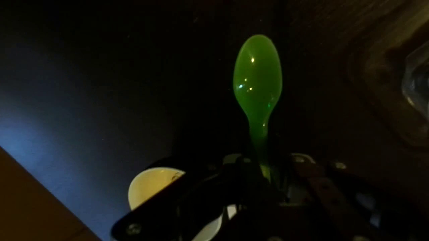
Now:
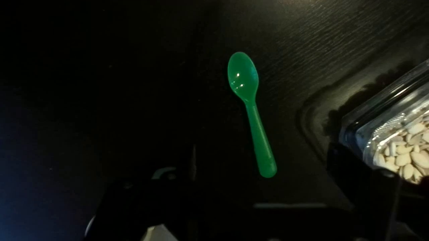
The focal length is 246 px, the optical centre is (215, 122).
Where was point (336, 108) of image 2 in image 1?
[398, 44]
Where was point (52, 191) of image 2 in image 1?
[109, 159]
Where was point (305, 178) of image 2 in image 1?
[357, 139]
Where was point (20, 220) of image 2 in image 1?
[92, 182]
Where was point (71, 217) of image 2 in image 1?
[128, 180]
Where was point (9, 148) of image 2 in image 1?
[71, 124]
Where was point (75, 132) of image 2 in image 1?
[114, 105]
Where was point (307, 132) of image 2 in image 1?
[356, 82]
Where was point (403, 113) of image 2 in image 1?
out of view
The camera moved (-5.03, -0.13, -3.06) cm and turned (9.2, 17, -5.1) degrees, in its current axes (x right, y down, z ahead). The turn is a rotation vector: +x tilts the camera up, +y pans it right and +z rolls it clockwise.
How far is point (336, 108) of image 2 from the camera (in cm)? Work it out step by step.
In image 1: (398, 44)
Lens distortion: small
Without the rotation = (398, 44) rotated by (-9.2, -17, 5.1) degrees = (303, 105)
Shift in x = 303 - 336 = -33 px
Pixels from centre = 303 - 215 = 88 px
Depth = (focal length · move right - pixels from centre · move ahead) / shift = (246 · (-5.03) - 88 · (-3.06)) / (-33) = (-1237.38 - (-269.28)) / (-33) = -968.1 / (-33) = 29.3 cm
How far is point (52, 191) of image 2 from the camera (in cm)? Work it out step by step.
In image 1: (109, 159)
Lens distortion: small
Without the rotation = (109, 159) rotated by (-9.2, -17, 5.1) degrees = (-7, 198)
Shift in x = -7 - 52 = -59 px
Pixels from centre = -7 - 215 = -222 px
Depth = (focal length · move right - pixels from centre · move ahead) / shift = (246 · (-5.03) - (-222) · (-3.06)) / (-59) = (-1237.38 - 679.32) / (-59) = -1916.7 / (-59) = 32.5 cm
